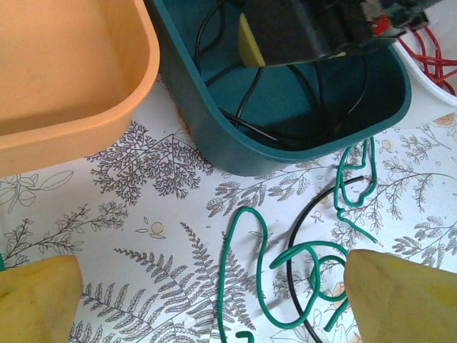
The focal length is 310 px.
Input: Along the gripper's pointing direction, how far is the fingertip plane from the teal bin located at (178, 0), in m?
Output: About 0.234 metres
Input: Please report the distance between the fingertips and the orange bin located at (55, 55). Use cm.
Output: About 19.4 centimetres
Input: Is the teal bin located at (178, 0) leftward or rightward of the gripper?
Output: Left
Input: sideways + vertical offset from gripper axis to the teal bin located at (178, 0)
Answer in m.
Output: Left 0.028 metres, up 0.077 metres
